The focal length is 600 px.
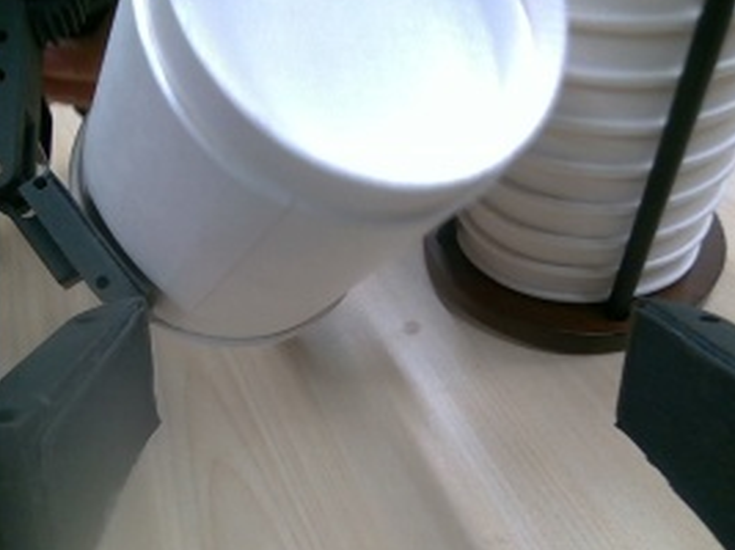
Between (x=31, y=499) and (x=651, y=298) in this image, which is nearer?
(x=31, y=499)

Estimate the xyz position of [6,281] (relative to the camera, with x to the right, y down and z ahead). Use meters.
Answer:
(-0.159, 0.003, 0.254)

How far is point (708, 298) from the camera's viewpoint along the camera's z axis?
21.0 centimetres

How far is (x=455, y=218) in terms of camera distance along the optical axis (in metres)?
0.225

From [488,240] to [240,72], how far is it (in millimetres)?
137

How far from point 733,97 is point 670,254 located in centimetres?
5.4

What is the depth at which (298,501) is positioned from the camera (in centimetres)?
17.8

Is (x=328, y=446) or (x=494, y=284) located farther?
(x=494, y=284)

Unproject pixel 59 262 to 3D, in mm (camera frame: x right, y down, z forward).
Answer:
(-68, -3, 127)

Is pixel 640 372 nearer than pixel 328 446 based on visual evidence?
Yes

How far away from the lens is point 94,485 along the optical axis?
0.071m

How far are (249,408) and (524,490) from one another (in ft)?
0.301

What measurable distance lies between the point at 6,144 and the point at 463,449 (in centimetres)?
14.8

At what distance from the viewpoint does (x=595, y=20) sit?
0.445ft

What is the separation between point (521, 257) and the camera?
0.197 meters

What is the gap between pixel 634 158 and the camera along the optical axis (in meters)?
0.161

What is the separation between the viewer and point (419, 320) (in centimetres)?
22.0
